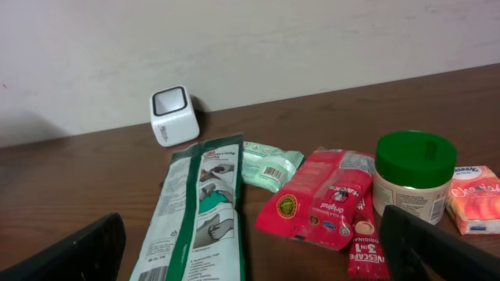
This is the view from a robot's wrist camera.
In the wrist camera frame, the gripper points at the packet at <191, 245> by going down.
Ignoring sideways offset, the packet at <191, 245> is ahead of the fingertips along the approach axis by 134 millimetres.
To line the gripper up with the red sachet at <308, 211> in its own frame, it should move 64 millimetres to the right and 112 millimetres down.
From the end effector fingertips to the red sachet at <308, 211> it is 192 millimetres.
